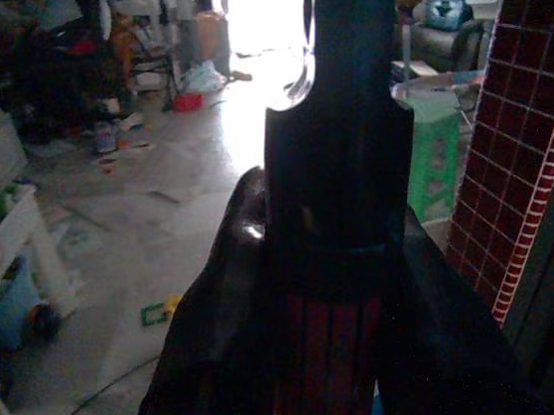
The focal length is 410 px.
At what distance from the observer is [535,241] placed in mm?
592

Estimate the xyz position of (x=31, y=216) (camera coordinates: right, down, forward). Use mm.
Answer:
(-589, 22, 987)

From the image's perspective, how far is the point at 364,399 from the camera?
0.256 ft

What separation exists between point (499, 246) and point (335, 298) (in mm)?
674

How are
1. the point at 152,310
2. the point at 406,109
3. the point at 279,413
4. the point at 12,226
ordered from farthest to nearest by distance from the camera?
1. the point at 152,310
2. the point at 12,226
3. the point at 279,413
4. the point at 406,109

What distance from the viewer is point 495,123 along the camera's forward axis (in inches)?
24.34

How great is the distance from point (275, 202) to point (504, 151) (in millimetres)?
650

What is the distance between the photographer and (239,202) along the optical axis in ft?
0.27

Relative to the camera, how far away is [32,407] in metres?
0.92

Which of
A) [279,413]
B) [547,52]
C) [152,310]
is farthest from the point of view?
[152,310]

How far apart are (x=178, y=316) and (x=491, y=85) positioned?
0.69m

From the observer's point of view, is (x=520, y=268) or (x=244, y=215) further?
(x=520, y=268)

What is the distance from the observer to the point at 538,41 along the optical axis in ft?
1.70

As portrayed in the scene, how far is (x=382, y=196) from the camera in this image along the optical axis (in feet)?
0.20

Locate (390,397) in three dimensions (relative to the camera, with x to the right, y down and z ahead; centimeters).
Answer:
(1.8, 3.1, 6.5)

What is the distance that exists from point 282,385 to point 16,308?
118.2 centimetres

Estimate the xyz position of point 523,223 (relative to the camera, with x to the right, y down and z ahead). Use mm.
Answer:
(366, 24, 585)

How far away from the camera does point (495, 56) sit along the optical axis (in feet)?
1.97

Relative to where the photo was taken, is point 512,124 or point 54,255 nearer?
point 512,124

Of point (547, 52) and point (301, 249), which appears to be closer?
point (301, 249)

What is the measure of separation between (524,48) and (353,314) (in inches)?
24.65

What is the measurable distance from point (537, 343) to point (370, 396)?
2.648 feet

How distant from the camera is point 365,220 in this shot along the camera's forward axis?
61 millimetres
